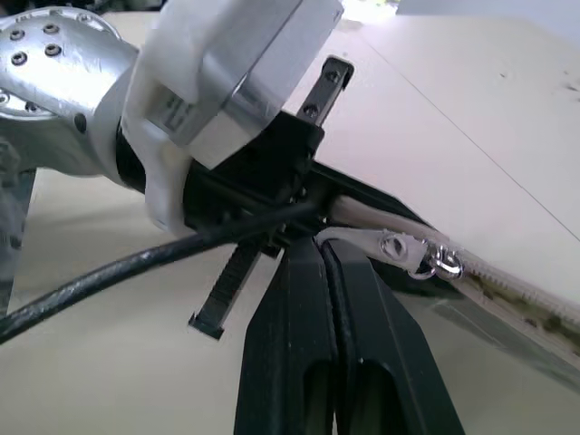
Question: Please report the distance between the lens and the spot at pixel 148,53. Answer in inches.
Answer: Roughly 2.8 in

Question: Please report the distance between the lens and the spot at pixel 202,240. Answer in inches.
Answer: Roughly 3.5 in

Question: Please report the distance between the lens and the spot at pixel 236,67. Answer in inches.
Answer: Roughly 2.8 in

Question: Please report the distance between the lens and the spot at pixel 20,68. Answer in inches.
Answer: Roughly 5.0 in

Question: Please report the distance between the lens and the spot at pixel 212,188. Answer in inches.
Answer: Roughly 4.6 in

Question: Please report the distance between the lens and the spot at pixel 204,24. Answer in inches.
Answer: Roughly 2.6 in

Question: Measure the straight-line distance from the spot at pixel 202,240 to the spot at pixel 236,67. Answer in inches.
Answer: Roughly 1.6 in

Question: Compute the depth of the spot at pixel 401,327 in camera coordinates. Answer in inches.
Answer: Roughly 2.5 in

